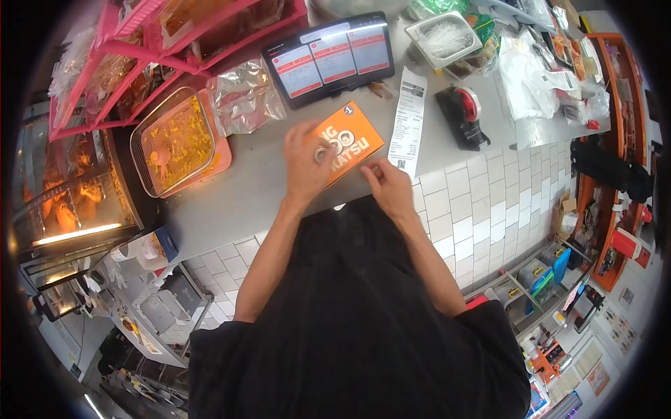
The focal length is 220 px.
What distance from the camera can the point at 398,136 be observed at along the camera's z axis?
1.535 ft

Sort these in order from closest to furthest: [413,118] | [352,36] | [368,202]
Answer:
[352,36] → [413,118] → [368,202]

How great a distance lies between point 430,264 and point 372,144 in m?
0.262

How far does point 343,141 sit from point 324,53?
0.190 meters

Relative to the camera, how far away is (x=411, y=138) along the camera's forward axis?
47.4cm

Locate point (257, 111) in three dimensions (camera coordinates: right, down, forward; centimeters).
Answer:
(-19.2, -21.3, 43.3)

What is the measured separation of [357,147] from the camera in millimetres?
422

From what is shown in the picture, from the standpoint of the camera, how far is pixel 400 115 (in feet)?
1.463

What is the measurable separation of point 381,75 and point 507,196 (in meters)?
1.744

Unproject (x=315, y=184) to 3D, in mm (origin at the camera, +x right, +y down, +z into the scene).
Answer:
(-45, -36, 383)

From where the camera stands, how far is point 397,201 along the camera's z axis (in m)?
0.382

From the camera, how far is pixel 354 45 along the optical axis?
343 millimetres

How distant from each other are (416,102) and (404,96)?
0.117ft

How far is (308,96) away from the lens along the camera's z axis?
1.397 feet

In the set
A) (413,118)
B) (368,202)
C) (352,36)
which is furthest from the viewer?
(368,202)

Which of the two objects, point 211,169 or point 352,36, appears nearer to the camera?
point 352,36

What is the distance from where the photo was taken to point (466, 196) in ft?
4.922

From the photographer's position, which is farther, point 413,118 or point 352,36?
point 413,118

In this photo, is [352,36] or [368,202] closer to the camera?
[352,36]

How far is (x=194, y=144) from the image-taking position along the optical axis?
0.441 meters

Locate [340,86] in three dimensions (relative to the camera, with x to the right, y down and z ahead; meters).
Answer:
(-0.002, -0.260, 0.421)

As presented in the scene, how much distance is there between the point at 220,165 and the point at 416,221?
0.467 metres

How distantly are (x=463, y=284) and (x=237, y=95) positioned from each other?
200.5 centimetres
